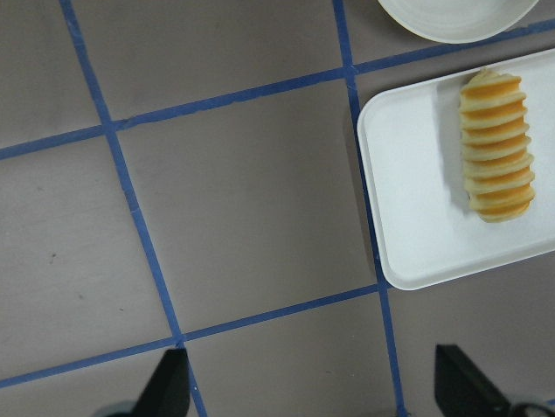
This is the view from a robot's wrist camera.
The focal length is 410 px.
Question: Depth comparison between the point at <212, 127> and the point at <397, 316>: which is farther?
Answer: The point at <397, 316> is further away.

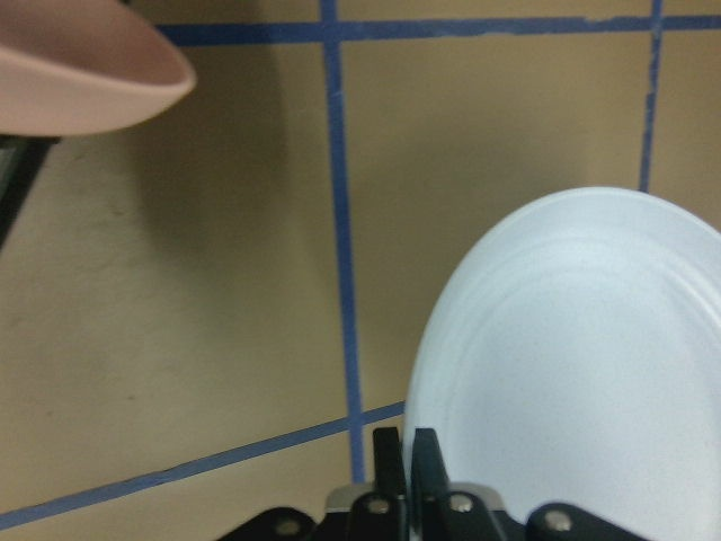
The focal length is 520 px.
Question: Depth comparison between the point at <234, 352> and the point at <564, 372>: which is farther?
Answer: The point at <234, 352> is further away.

